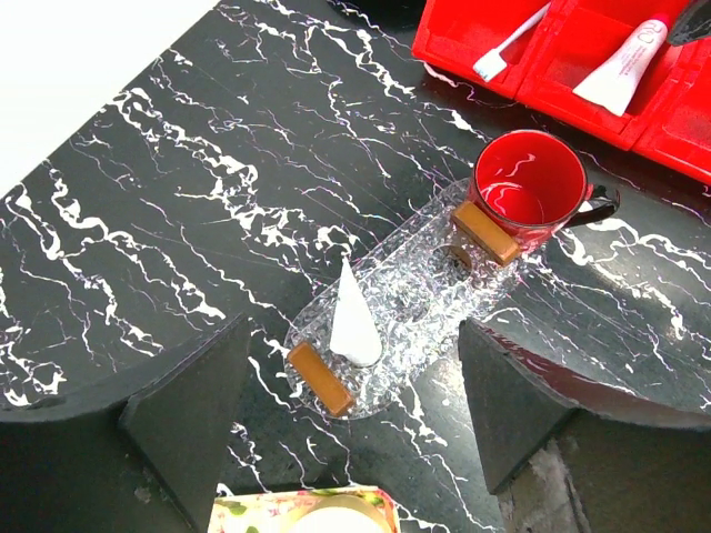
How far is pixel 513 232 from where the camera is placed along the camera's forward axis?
341mm

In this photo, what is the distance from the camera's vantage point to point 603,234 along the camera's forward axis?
0.416 metres

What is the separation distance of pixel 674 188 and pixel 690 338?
5.87 inches

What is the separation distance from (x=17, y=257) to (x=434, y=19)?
1.665 ft

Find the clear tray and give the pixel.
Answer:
(417, 293)

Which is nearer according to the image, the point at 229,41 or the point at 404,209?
the point at 404,209

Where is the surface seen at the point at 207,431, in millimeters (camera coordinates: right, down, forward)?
(-37, 40, 108)

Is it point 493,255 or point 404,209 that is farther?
point 404,209

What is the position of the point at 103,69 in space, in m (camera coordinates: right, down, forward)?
(-0.286, -0.228, 0.484)

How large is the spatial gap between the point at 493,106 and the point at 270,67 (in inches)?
10.23

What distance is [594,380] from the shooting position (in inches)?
14.87

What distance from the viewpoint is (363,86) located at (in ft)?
1.599

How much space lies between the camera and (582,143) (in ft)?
1.463

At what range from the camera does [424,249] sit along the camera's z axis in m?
0.349

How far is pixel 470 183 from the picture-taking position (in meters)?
0.354

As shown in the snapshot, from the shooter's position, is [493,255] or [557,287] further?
[557,287]

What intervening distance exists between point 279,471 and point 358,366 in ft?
0.439

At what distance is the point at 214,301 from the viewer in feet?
1.395

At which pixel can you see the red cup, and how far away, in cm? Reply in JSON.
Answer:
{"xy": [528, 194], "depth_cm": 41.6}
